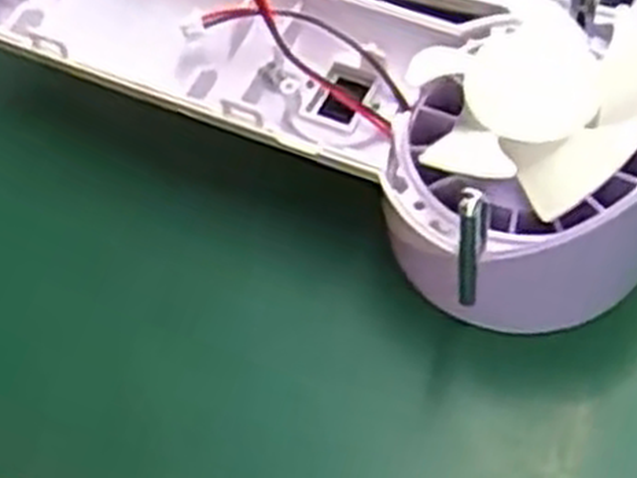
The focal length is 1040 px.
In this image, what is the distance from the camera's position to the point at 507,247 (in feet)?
0.65

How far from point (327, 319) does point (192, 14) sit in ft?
0.26

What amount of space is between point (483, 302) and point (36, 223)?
4.99 inches

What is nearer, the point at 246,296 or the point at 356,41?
the point at 356,41

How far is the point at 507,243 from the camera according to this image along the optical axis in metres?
0.20

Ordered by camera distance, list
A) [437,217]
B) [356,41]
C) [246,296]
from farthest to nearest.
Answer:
[246,296]
[356,41]
[437,217]

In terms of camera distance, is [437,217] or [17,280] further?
[17,280]

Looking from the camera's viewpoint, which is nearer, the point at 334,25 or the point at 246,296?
the point at 334,25

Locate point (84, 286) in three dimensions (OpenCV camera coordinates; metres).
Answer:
(-0.061, 0.013, 0.279)

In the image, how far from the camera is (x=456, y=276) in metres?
0.21

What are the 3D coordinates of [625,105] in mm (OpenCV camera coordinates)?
(57, -25, 192)

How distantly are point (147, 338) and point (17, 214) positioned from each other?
4.7cm

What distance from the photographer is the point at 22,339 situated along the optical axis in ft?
0.94

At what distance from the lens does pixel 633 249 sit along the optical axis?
205mm

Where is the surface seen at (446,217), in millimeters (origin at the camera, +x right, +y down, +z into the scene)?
(25, -4, 206)

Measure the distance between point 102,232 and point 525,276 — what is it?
4.71 inches

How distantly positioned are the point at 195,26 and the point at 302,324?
0.08 metres

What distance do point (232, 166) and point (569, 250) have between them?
3.62 inches

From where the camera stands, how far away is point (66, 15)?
262 mm

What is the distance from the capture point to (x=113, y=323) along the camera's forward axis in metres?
0.28

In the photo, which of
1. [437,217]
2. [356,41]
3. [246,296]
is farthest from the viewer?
[246,296]

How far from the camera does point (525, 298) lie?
210 millimetres

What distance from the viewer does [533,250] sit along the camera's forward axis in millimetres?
194
